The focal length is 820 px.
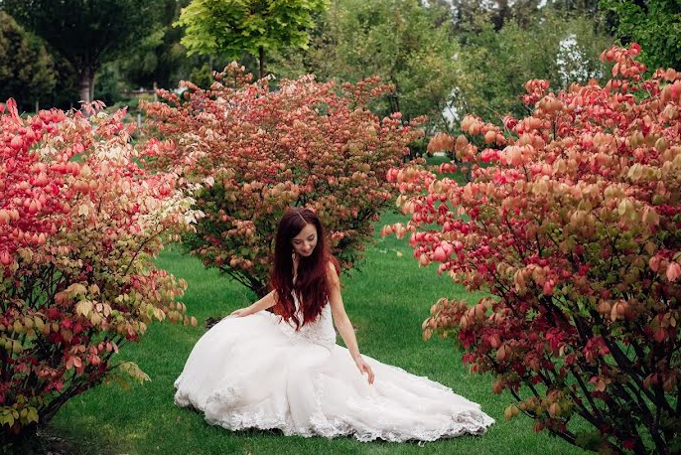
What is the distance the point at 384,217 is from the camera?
2148 centimetres

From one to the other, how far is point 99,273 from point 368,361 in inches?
102

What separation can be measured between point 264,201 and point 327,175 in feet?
2.95

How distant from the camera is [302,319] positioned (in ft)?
22.1

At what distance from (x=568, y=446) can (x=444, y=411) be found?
3.16ft

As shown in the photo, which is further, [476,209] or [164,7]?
[164,7]

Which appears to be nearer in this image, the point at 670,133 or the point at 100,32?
the point at 670,133

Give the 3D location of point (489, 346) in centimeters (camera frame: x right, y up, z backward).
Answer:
(82, -65, -455)

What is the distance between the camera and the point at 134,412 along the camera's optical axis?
22.7ft

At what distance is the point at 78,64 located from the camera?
35.4 meters

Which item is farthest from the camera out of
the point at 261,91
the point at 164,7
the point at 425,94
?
the point at 164,7

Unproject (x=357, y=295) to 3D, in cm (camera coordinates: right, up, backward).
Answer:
(26, -101, -1230)

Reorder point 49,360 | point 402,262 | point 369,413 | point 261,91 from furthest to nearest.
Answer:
point 402,262 → point 261,91 → point 369,413 → point 49,360

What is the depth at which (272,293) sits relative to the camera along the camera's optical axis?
686 centimetres

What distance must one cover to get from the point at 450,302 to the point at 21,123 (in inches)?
119

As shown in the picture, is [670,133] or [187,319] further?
[187,319]

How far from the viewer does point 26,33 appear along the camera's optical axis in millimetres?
37475

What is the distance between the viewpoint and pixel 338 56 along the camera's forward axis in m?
22.9

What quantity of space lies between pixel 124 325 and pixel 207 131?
3891mm

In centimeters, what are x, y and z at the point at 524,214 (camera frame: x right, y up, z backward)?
(92, 7, -414)

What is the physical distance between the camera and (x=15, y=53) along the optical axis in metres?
38.5

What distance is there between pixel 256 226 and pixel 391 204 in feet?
6.37

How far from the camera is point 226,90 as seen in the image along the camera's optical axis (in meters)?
10.1
